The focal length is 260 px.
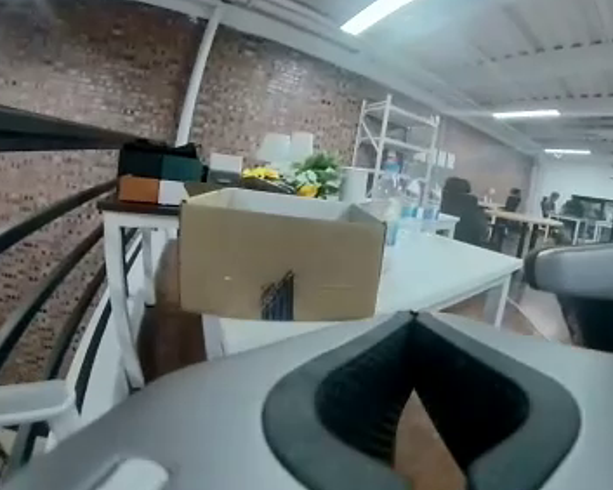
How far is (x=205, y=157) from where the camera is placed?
9.316ft

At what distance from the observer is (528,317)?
1.645 metres

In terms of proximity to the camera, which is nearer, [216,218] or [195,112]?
[216,218]

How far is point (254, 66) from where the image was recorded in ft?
8.808

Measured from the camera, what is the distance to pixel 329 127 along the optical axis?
126.73 inches

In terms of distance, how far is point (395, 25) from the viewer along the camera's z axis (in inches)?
88.43

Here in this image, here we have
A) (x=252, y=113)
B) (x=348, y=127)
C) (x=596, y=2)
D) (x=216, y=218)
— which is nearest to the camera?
(x=216, y=218)

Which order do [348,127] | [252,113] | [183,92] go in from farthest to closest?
[348,127] > [252,113] > [183,92]

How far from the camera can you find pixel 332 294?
0.334 m

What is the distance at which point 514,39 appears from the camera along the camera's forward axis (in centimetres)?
171.7

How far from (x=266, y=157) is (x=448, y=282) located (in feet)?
4.006

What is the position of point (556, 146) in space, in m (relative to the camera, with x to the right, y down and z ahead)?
(4.475, -1.694, 3.081)

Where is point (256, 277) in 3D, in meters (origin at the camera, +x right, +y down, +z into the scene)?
(-0.059, 0.037, 0.325)

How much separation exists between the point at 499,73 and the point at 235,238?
396.7 centimetres

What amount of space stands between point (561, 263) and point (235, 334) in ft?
1.048

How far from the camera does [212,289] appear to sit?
33.0cm

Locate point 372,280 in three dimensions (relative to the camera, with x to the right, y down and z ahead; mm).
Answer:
(81, 47, 332)

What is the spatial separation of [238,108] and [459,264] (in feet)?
9.649

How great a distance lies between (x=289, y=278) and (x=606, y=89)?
4769 mm

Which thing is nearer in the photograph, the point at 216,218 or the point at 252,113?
the point at 216,218

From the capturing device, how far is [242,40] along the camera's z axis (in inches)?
99.88

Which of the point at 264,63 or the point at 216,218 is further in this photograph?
the point at 264,63

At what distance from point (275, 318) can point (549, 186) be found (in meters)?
5.540
